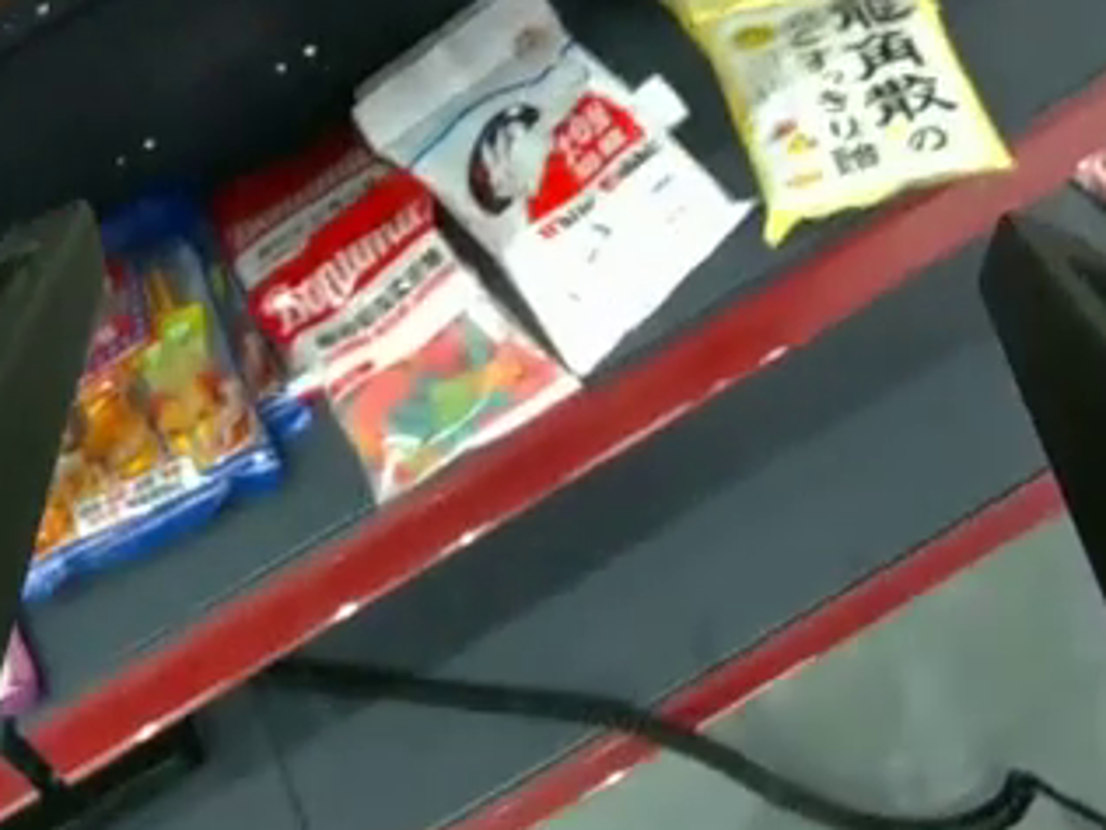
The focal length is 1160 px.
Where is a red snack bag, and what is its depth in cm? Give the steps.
Location: (383, 320)
Edge pixels: (290, 363), (454, 255)
Size in pixels = sqrt((454 - 290)^2 + (363 - 255)^2) = 196 px
True size: about 11.3 cm
Depth = focal length * true size / size in pixels = 1160 * 11.3 / 196 = 66.9 cm
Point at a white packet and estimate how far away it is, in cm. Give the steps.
Location: (593, 208)
Edge pixels: (471, 234), (628, 89)
Size in pixels = sqrt((628 - 471)^2 + (234 - 89)^2) = 214 px
True size: about 12.6 cm
Depth = focal length * true size / size in pixels = 1160 * 12.6 / 214 = 68.3 cm
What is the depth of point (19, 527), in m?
0.100
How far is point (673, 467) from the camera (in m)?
1.014
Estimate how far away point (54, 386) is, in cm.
10.8
